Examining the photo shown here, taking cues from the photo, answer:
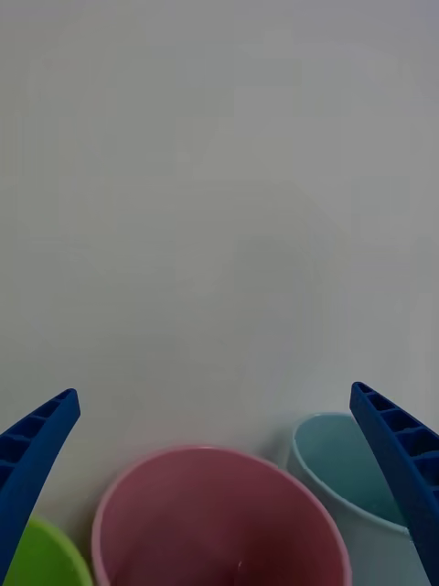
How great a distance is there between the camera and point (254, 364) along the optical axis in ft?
1.131

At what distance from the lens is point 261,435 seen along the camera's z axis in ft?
1.239

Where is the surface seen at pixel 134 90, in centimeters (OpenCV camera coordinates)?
(-5.3, -12.9, 22.5)

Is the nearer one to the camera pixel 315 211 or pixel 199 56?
pixel 199 56

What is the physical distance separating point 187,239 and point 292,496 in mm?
221

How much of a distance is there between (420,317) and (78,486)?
485 mm

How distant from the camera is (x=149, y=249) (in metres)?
0.253

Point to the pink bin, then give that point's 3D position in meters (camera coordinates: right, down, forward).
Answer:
(209,514), at (-0.007, 0.192, 0.313)

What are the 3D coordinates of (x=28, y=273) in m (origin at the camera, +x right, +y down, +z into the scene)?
(-0.113, -0.013, 0.214)

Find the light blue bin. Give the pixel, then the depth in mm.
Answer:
[337,458], 414 mm

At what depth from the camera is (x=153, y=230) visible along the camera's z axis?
0.251 metres

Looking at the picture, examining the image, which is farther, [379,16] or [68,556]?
[379,16]

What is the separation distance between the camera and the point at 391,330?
1.587 feet

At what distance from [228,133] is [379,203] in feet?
0.686

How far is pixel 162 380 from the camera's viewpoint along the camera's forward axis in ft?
0.947

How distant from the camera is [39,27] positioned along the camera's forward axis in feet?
0.626

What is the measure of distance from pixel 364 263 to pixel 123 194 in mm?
285

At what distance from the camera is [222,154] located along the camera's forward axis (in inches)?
10.56

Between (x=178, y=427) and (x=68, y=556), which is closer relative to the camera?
(x=68, y=556)
